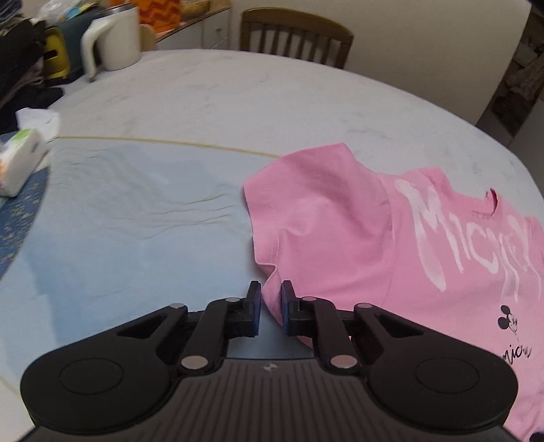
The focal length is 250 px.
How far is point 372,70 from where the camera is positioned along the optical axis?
2.893 feet

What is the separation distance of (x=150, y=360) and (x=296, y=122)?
0.303 m

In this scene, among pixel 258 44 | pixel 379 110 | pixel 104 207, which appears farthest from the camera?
pixel 258 44

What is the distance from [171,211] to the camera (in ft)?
0.694

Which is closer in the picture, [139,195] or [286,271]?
[286,271]

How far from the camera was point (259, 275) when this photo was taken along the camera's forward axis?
0.604 feet

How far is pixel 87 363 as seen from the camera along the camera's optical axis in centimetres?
4.9

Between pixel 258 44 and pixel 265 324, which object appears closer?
pixel 265 324

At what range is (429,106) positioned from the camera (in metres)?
0.417

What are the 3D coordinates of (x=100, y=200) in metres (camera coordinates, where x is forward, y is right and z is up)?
(0.210, -0.167, 0.025)

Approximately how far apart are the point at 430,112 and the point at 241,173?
16.57 inches

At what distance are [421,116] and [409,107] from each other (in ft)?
0.090

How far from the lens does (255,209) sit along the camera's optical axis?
0.653 feet

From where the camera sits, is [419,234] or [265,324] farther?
[419,234]

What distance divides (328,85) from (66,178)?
410 millimetres

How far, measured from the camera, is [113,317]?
156 mm

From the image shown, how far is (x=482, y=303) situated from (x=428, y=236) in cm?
10.1

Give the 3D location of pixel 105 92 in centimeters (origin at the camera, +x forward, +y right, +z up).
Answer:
(32.3, -28.1, 22.6)

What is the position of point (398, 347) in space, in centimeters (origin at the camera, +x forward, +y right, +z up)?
(6.0, 3.7, -3.5)

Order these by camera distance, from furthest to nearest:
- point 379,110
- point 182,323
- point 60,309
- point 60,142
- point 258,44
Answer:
1. point 258,44
2. point 379,110
3. point 60,142
4. point 60,309
5. point 182,323

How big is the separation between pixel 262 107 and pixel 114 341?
318 mm

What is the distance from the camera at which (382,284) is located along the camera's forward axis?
0.578ft

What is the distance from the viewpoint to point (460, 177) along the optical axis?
29.8 cm
